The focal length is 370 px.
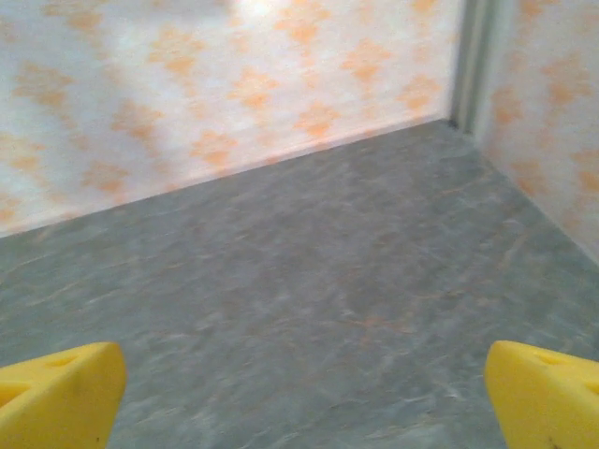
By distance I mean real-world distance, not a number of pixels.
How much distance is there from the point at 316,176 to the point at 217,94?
15.4 cm

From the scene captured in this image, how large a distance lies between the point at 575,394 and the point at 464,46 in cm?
47.7

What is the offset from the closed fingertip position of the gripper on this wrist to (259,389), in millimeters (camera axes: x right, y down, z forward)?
(-35, 98, 195)

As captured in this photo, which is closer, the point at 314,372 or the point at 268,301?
the point at 314,372

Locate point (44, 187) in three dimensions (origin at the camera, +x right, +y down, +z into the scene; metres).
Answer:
(-0.327, -0.043, 0.458)

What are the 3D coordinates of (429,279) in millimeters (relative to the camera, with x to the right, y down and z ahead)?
(115, 53, 333)

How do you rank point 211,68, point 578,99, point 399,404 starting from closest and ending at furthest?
point 399,404 < point 578,99 < point 211,68

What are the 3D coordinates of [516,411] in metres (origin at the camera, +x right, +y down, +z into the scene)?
(0.048, 0.043, 0.082)

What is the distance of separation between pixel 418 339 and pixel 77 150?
1.420 feet

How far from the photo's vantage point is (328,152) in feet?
1.616

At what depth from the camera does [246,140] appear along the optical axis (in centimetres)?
48.2

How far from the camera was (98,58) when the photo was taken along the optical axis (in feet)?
1.244

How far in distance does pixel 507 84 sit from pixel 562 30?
9.2 cm

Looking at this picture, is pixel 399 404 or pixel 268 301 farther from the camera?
pixel 268 301

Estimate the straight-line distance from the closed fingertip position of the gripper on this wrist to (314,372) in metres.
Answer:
0.215

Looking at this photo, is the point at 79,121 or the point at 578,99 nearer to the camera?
the point at 578,99

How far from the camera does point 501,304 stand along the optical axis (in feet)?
1.003

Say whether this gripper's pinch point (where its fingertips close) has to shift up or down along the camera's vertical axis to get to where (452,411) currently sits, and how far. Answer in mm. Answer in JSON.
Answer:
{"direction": "down", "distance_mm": 99}

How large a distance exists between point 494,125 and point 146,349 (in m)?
0.483

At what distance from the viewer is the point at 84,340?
1.127 ft

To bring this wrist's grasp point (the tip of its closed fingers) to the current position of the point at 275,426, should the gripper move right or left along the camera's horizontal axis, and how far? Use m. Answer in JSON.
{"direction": "left", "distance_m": 0.021}

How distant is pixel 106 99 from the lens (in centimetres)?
40.8

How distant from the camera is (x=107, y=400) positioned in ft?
0.283

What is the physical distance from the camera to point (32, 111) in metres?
0.398

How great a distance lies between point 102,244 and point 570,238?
19.69 inches

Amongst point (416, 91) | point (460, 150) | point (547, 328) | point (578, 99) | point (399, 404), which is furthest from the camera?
point (416, 91)

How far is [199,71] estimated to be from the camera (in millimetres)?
411
